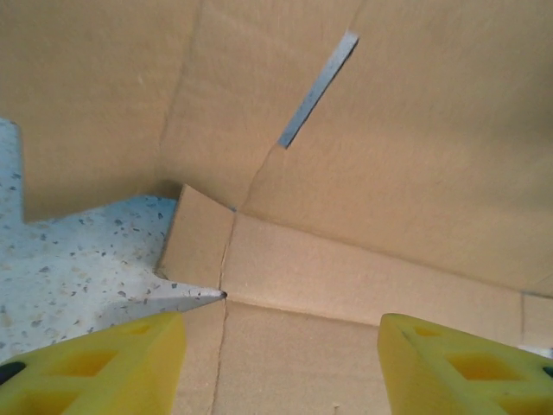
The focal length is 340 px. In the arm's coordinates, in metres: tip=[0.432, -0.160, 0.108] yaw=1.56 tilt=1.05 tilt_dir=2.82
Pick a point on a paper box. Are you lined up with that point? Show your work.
Paper box: at (406, 202)
Where the gripper would land if lowered straight down: (189, 355)
Gap right in the image ~ 0.107 m
Gap up in the image ~ 0.088 m
Image right, in the arm's axes = (cos(yaw), sin(yaw)) = (cos(1.56), sin(1.56)) = (0.011, 1.000)
Image up, in the arm's axes = (-sin(yaw), cos(yaw)) = (-1.000, 0.011)
Move = gap right * image right + gap up * image up = 0.107 * (0.011, 1.000) + 0.088 * (-1.000, 0.011) = (-0.087, 0.108) m
Goal = tip + move = (0.432, -0.160) + (-0.087, 0.108) = (0.345, -0.052) m
Distance to move = sqrt((-0.087)**2 + 0.108**2) = 0.139 m
Lined up (within 0.02 m)? 0.139 >= 0.02, so no
